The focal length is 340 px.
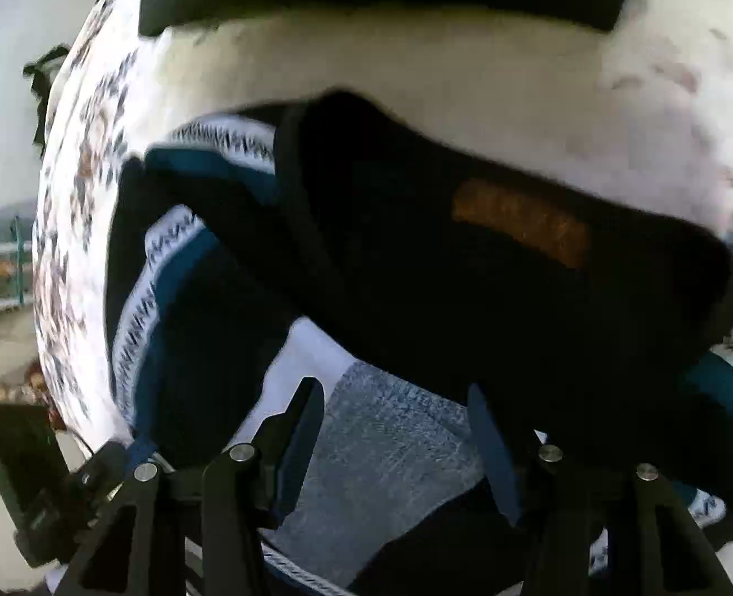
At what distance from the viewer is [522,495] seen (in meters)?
0.06

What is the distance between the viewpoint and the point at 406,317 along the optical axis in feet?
0.42

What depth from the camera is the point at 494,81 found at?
0.12 meters

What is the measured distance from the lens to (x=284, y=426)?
87 millimetres

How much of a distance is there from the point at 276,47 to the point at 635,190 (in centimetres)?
20.4

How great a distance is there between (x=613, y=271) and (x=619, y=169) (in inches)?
1.67

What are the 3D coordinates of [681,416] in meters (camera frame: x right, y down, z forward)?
(0.126, 0.050, 0.087)

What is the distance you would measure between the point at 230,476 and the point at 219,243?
0.12m

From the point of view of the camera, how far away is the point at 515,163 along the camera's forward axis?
119mm

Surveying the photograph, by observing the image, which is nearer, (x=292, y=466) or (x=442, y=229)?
(x=292, y=466)

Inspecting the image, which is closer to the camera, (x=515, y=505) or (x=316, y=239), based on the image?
(x=515, y=505)

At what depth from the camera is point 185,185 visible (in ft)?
0.57

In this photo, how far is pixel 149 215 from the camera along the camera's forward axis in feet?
0.58

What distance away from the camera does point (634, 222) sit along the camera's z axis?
0.325 ft

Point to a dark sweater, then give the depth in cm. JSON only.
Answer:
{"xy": [453, 276], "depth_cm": 12.5}

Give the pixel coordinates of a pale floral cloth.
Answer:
(675, 104)

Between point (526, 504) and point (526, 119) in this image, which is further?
point (526, 119)

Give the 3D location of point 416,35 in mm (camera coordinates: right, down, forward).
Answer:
(20, -125, 126)

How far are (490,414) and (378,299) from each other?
63 millimetres
